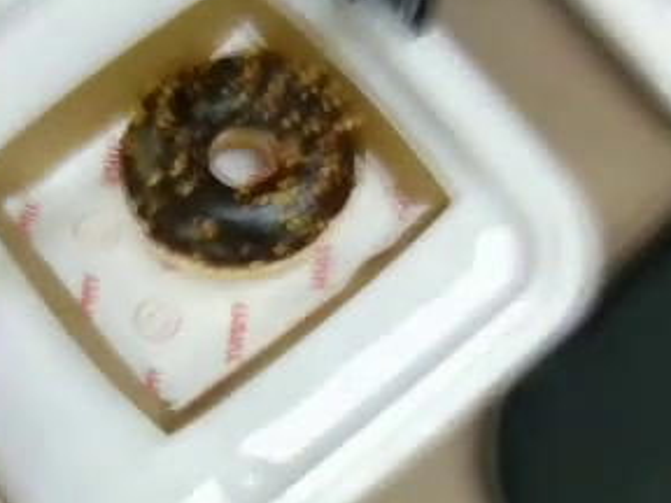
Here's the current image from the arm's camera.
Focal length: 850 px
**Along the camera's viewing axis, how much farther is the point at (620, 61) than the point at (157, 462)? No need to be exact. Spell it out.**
Seventy-one millimetres

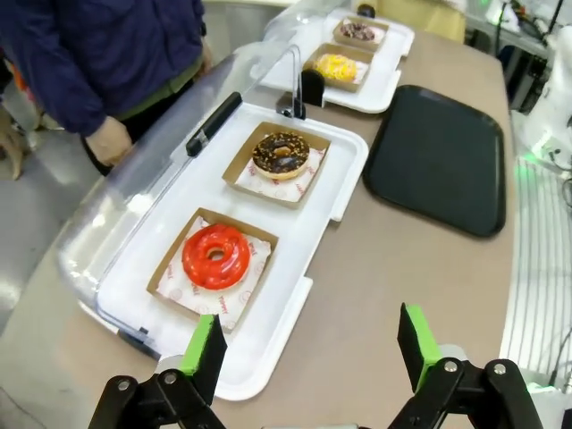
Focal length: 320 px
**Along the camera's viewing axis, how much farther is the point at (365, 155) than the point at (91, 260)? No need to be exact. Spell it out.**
Two hundred seventy millimetres

